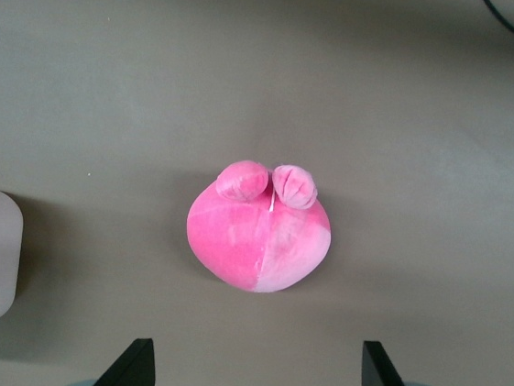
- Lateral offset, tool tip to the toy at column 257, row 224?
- left by 1.8 centimeters
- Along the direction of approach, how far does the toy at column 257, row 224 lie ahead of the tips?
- approx. 24.5 centimeters
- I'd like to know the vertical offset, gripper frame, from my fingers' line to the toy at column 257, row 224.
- up by 2.8 centimeters
